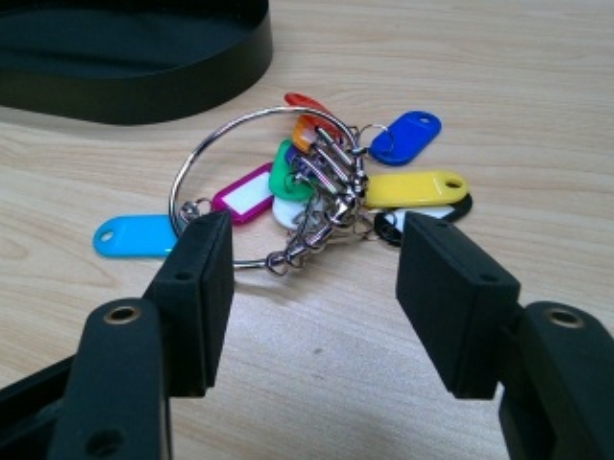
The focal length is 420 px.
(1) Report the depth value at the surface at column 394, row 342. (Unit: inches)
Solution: About 6 in.
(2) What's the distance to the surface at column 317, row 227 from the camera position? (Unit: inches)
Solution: Around 6 in.
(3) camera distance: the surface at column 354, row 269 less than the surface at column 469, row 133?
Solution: yep
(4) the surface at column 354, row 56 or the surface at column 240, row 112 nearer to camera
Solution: I'd say the surface at column 240, row 112.
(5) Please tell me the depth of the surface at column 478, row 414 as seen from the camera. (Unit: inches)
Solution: Around 5 in.
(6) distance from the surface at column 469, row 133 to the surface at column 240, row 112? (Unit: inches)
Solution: I'd say 5 in.
